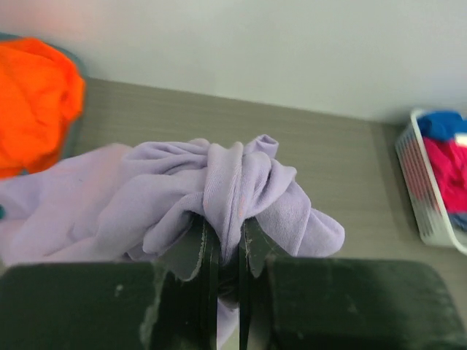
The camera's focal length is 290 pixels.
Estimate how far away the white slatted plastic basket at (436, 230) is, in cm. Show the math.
Physical size ≈ 28.9 cm
Opposite edges: (407, 126), (447, 246)
Apparent size = √((447 - 407)² + (246 - 126)²) = 126 px
Depth = focal length × physical size / apparent size = 290 × 28.9 / 126 = 66.5 cm
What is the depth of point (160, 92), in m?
0.630
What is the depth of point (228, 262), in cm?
10.0
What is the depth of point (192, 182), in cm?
13.0
